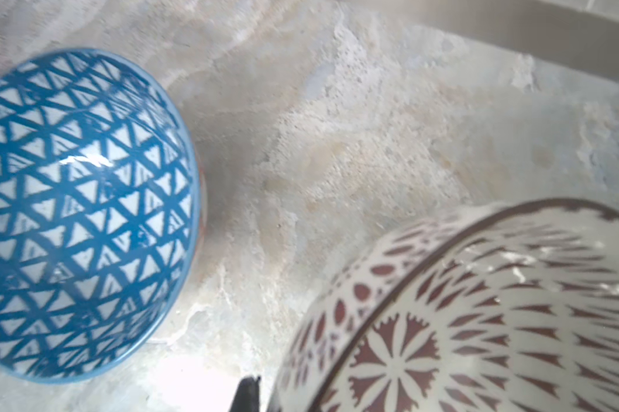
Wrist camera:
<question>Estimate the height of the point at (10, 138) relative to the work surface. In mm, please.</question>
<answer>39 mm</answer>
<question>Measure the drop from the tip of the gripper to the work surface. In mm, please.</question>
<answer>86 mm</answer>
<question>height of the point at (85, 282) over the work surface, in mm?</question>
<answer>15 mm</answer>
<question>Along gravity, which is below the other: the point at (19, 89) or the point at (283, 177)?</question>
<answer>the point at (283, 177)</answer>
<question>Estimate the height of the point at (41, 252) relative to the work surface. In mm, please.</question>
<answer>19 mm</answer>
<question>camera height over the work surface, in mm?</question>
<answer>182 mm</answer>
